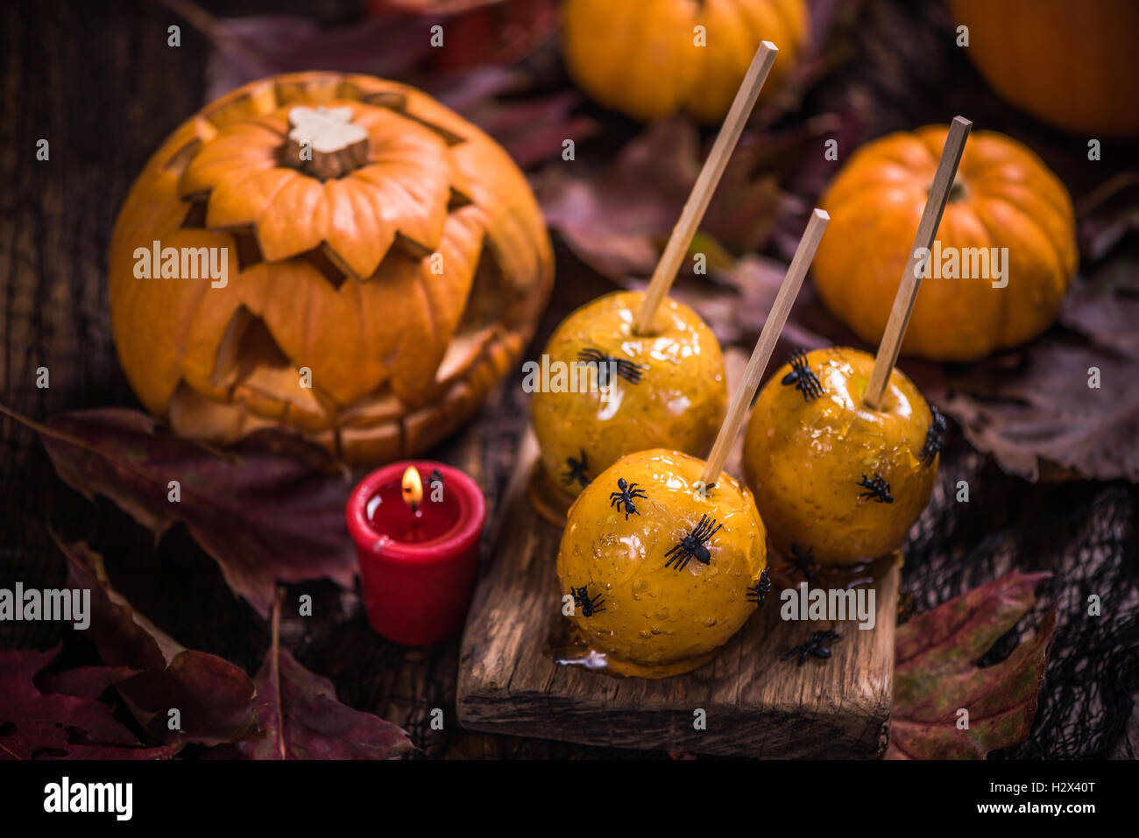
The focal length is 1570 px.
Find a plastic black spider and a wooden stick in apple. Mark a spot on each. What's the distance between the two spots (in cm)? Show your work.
Plastic black spider: pixel (604, 367), depth ≈ 54.4 cm
Wooden stick in apple: pixel (704, 186), depth ≈ 53.3 cm
Gap across the image ≈ 6.9 cm
Depth gap = 54.4 - 53.3 = 1.1 cm
Distance = √(gap across the image² + depth gap²) = √(6.9² + 1.1²) = 7.0 cm
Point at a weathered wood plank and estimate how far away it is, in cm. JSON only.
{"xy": [663, 706], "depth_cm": 52.7}
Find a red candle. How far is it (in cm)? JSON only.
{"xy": [416, 549], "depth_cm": 54.7}
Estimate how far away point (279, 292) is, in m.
0.580
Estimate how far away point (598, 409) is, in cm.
54.7
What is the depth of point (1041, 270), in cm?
65.8
